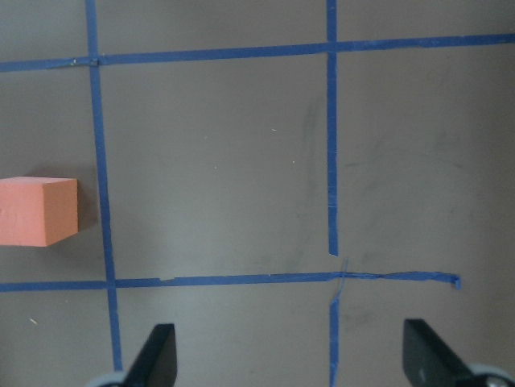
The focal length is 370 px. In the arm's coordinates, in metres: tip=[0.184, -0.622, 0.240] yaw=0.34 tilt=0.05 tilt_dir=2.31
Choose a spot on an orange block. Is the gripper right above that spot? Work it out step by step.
Orange block: at (38, 205)
Where the gripper would land: (276, 236)
Error right in the image ≈ -0.217 m
Error up in the image ≈ 0.042 m
Image right, in the arm's axes = (cos(yaw), sin(yaw)) = (cos(0.34), sin(0.34)) = (0.943, 0.333)
Image up, in the arm's axes = (-sin(yaw), cos(yaw)) = (-0.333, 0.943)
Move = error right × image right + error up × image up = -0.217 × (0.943, 0.333) + 0.042 × (-0.333, 0.943) = (-0.219, -0.033) m
Target = tip + move = (0.184, -0.622) + (-0.219, -0.033) = (-0.035, -0.655) m
Length of the move = √((-0.219)² + (-0.033)²) = 0.221 m
Lined up (within 0.02 m)? 0.221 ≥ 0.02, so no
